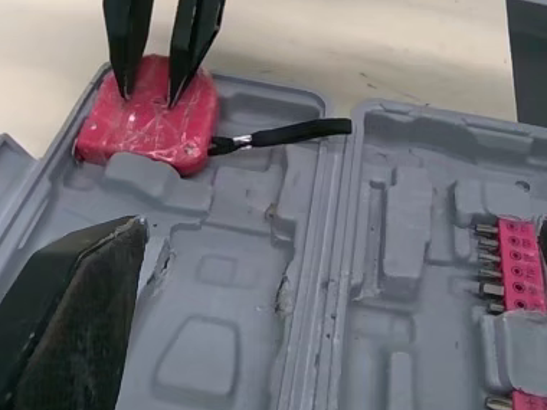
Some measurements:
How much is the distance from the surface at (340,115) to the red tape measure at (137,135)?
11.2 centimeters
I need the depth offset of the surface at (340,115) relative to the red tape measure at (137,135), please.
5.3 centimeters
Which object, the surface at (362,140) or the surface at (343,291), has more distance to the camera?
the surface at (362,140)
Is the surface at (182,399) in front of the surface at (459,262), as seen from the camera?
yes
